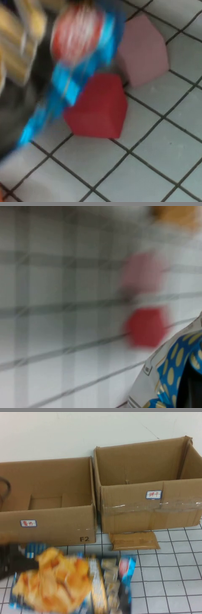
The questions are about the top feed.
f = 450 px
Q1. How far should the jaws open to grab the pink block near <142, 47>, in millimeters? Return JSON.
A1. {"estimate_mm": 41}

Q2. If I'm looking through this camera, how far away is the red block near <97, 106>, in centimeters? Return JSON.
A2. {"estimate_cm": 31.6}

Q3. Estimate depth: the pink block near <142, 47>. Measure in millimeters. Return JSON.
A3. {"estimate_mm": 343}

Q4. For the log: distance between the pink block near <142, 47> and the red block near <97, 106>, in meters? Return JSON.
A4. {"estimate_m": 0.063}

